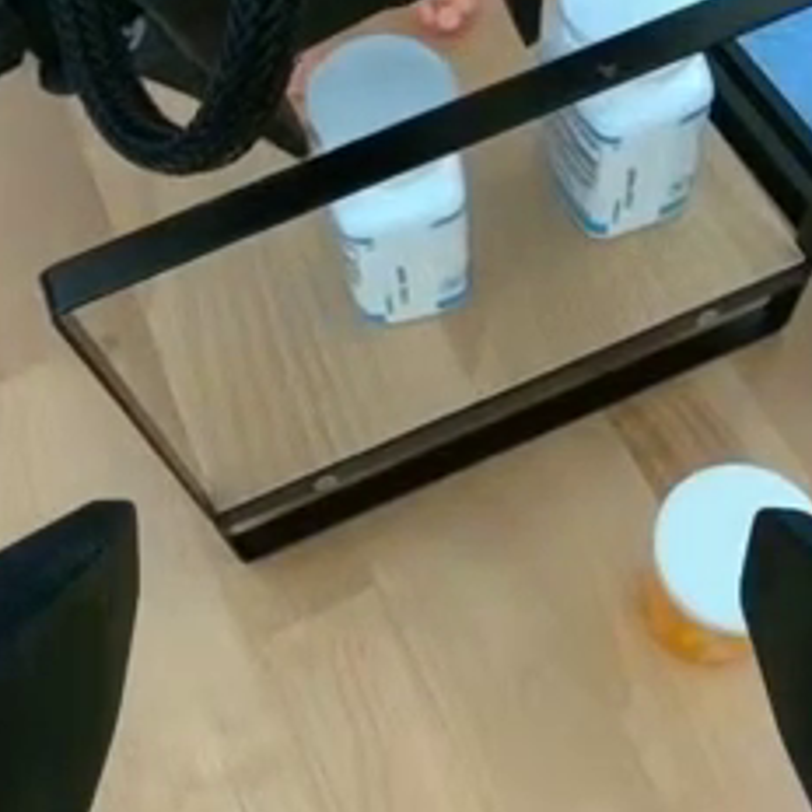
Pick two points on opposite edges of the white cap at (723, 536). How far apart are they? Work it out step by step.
Actual size ≈ 4.4 cm
Endpoints: (681, 608), (763, 469)
Size in the image = √((763 - 681)² + (608 - 469)²) = 161 px
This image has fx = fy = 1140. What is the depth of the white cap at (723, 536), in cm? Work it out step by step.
Depth = focal length · actual size / size in the image = 1140 · 4.4 / 161 = 31.2 cm
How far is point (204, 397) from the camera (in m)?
0.358
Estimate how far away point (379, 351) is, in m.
0.356
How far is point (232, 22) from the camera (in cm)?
16.4
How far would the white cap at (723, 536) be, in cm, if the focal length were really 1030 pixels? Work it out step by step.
Depth = focal length · actual size / size in the image = 1030 · 4.4 / 161 = 28.1 cm
